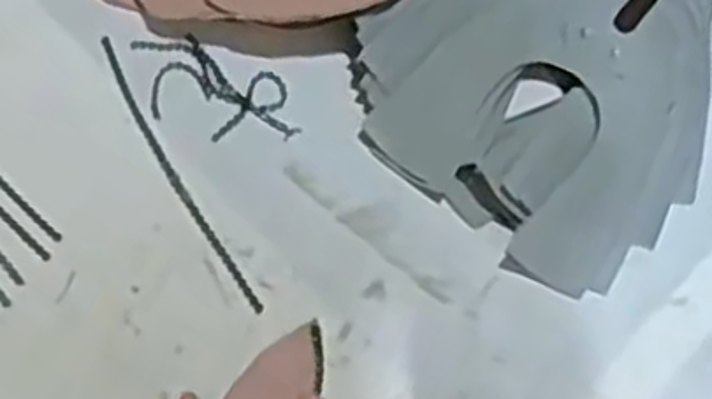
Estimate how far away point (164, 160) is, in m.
0.656
